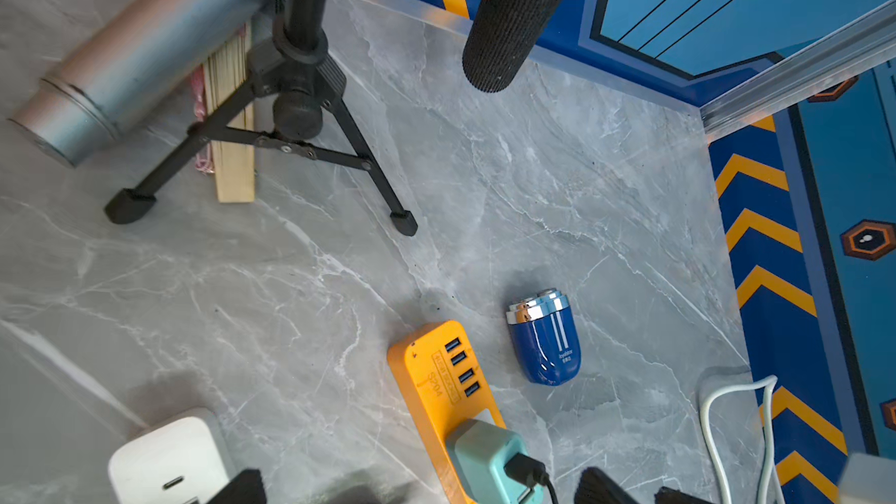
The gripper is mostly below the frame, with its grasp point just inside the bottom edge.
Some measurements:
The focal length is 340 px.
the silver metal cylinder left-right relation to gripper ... left
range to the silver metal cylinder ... 6.3 in
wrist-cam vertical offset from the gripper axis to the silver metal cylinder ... up: 3.9 in
